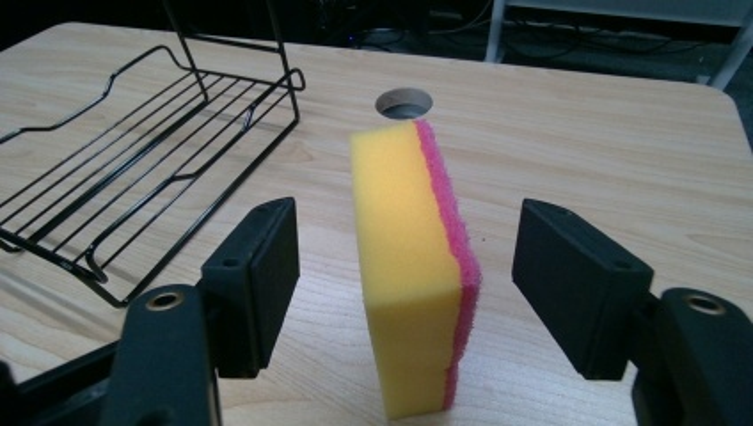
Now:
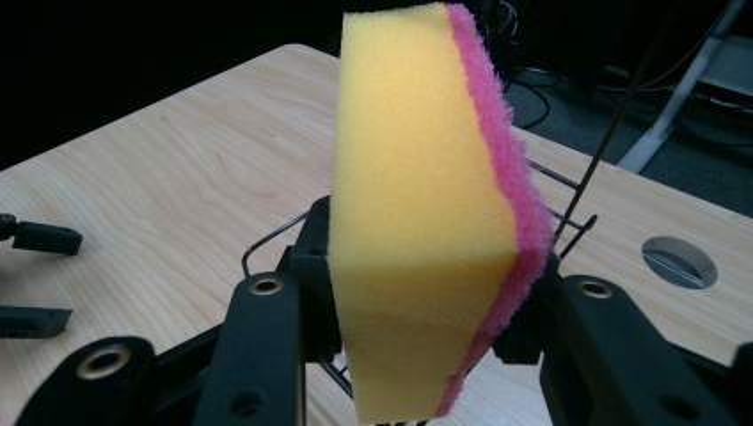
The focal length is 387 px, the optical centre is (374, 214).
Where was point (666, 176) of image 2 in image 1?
hidden
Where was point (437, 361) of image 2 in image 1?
on the gripper
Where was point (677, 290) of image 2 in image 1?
[398, 122]
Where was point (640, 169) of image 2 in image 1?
hidden
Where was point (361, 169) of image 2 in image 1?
moved
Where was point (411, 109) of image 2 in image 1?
moved
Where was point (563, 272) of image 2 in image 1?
[306, 135]
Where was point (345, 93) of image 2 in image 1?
moved
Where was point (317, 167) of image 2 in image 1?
[81, 119]
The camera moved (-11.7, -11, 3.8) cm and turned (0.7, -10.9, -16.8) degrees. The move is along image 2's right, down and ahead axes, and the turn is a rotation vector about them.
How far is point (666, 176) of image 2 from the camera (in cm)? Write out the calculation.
In image 1: hidden, so can't triangulate
Depth ≈ 133.6 cm
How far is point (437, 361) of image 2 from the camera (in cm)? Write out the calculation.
In image 1: it moves with the camera, so can't triangulate
Depth ≈ 7.1 cm
